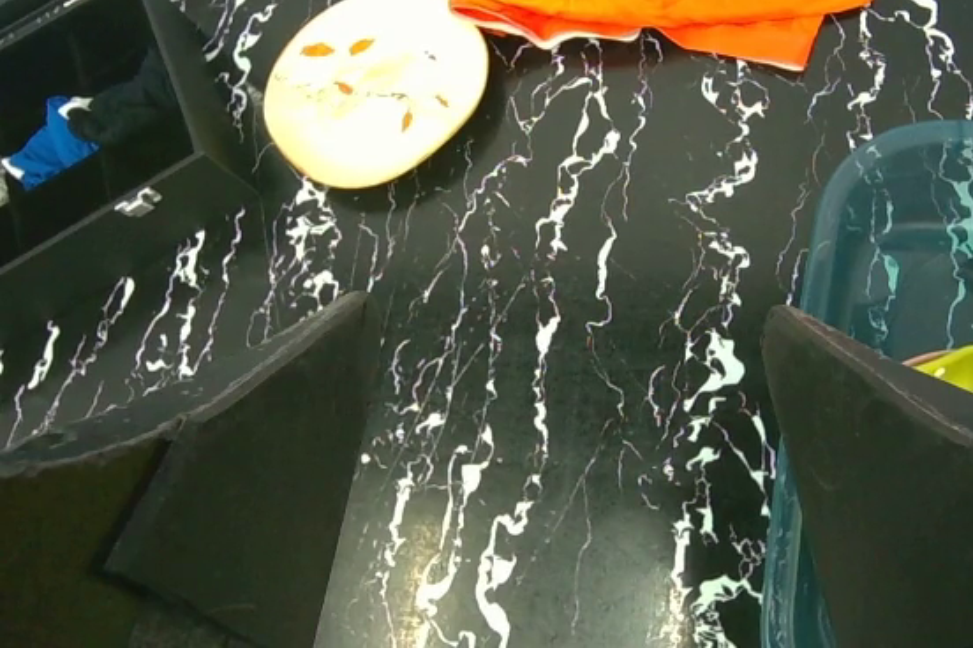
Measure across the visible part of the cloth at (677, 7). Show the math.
True span: about 31.2 cm
Edge pixels: (449, 1), (830, 12)
Apparent span = sqrt((830 - 449)^2 + (12 - 1)^2) = 381 px
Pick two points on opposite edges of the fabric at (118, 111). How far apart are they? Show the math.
True span: about 8.6 cm
Edge pixels: (81, 138), (167, 76)
Apparent span = sqrt((167 - 81)^2 + (138 - 76)^2) = 106 px
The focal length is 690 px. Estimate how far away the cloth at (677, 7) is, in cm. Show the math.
Depth = focal length * true span / apparent span = 690 * 31.2 / 381 = 56.5 cm
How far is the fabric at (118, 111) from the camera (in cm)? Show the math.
Depth = focal length * true span / apparent span = 690 * 8.6 / 106 = 56.0 cm
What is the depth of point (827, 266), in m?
0.392
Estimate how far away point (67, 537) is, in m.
0.060
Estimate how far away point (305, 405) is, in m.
0.111
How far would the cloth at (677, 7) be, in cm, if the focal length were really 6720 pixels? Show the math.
Depth = focal length * true span / apparent span = 6720 * 31.2 / 381 = 550.3 cm
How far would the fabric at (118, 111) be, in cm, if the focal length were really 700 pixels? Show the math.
Depth = focal length * true span / apparent span = 700 * 8.6 / 106 = 56.8 cm
